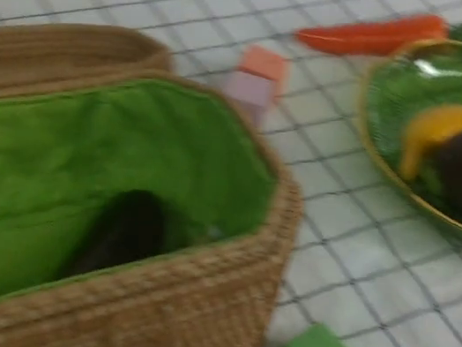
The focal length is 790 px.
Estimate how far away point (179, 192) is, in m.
0.531
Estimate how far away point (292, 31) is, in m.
0.787
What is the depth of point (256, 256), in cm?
42.0
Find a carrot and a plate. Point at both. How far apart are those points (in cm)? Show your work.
Carrot: at (369, 39), depth ≈ 75.8 cm
Plate: at (444, 71), depth ≈ 73.6 cm
Gap in the image plane ≈ 7.4 cm
Depth gap = 75.8 − 73.6 = 2.2 cm
Distance = √(gap in the image plane² + depth gap²) = √(7.4² + 2.2²) = 7.7 cm
